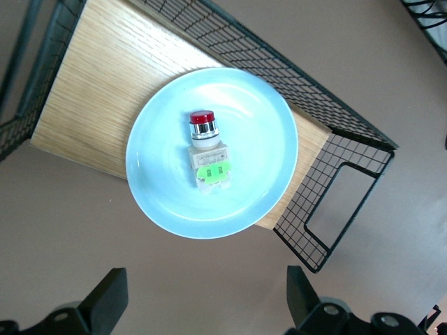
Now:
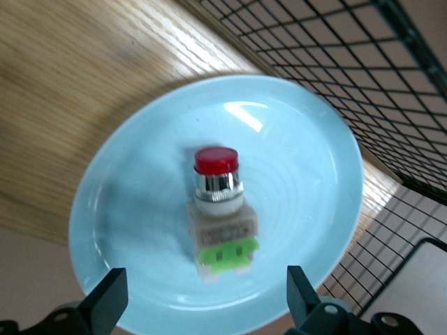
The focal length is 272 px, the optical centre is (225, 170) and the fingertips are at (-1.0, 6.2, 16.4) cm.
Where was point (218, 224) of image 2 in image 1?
[206, 152]
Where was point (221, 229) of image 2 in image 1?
[208, 155]
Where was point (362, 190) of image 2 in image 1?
[297, 133]
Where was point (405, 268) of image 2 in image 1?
[332, 183]
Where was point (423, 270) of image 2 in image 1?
[341, 182]
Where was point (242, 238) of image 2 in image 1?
[221, 161]
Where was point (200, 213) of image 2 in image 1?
[195, 148]
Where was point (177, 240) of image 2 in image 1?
[184, 172]
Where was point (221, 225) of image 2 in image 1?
[207, 153]
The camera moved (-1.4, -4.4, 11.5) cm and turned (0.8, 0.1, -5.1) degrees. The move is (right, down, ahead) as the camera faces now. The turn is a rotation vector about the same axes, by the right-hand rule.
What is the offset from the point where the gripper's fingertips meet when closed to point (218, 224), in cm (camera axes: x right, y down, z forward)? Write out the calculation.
Match in image 1: (206, 152)
Lens distortion: small
Corrected for the turn = (206, 152) rotated by (-0.8, -0.1, 5.1) degrees = (207, 154)
Parallax in y = 154 − 224 = -70 px
Pixels from centre = 154 − 170 = -16 px
Depth = (focal length × move down − pixels from centre × move ahead) / parallax = (272 × (-4.4) − (-16) × 11.5) / (-70) = (-1196.8 − (-184)) / (-70) = -1012.8 / (-70) = 14.5 cm
Right of the camera = (x − centre x) × depth / focal length = (218 − 225) × 14.5 / 272 = -0.4 cm
Down from the camera = (y − centre y) × depth / focal length = (224 − 170) × 14.5 / 272 = 2.9 cm
Offset = (right, down, depth) − fingertips = (-0.4, 2.9, 14.5) − (-1.0, 6.2, 16.4) = (0.6, -3.3, -1.9) cm
Is that point where the fingertips would close? no
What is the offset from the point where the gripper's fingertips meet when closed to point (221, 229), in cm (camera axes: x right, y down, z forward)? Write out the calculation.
Match in image 1: (208, 155)
Lens distortion: small
Corrected for the turn = (208, 155) rotated by (-0.8, -0.1, 5.1) degrees = (209, 157)
Parallax in y = 157 − 229 = -72 px
Pixels from centre = 157 − 170 = -13 px
Depth = (focal length × move down − pixels from centre × move ahead) / parallax = (272 × (-4.4) − (-13) × 11.5) / (-72) = (-1196.8 − (-149.5)) / (-72) = -1047.3 / (-72) = 14.5 cm
Right of the camera = (x − centre x) × depth / focal length = (221 − 225) × 14.5 / 272 = -0.2 cm
Down from the camera = (y − centre y) × depth / focal length = (229 − 170) × 14.5 / 272 = 3.1 cm
Offset = (right, down, depth) − fingertips = (-0.2, 3.1, 14.5) − (-1.0, 6.2, 16.4) = (0.8, -3.1, -1.9) cm
Is that point where the fingertips would close? no
